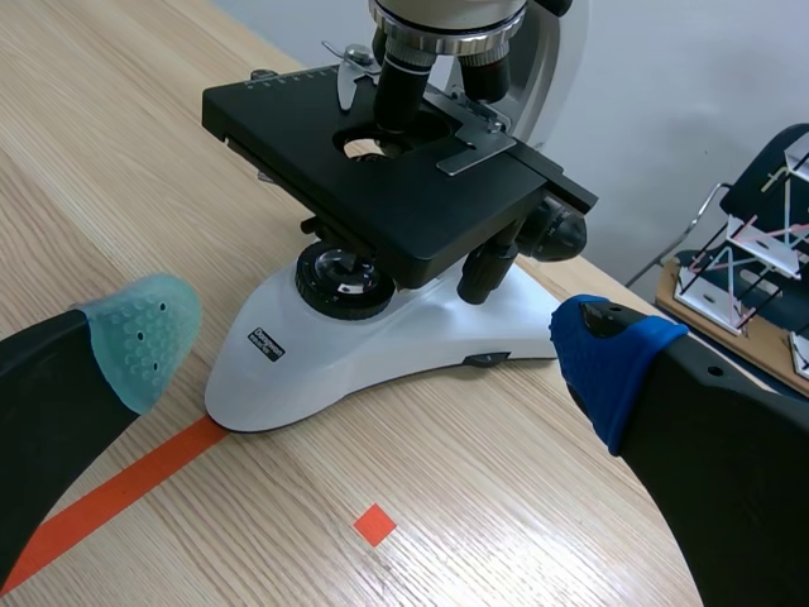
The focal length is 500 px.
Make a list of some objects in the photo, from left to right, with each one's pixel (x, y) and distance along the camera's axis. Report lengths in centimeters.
- orange tape strip: [66, 529], 25.4 cm
- orange square sticker: [374, 525], 30.3 cm
- white and black microscope: [417, 162], 23.8 cm
- brown wooden board: [762, 343], 110.9 cm

